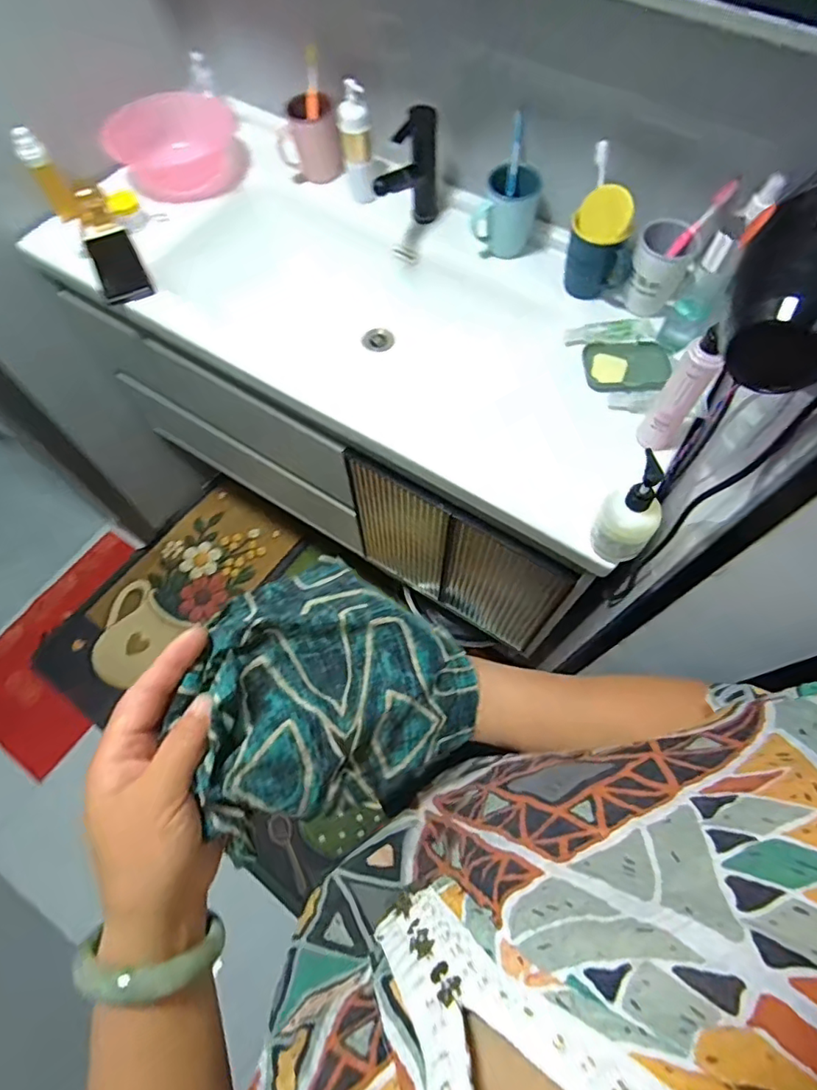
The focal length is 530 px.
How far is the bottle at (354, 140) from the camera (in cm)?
88.7
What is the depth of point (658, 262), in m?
0.757
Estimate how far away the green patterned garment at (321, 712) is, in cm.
35.6
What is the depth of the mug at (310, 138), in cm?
94.9
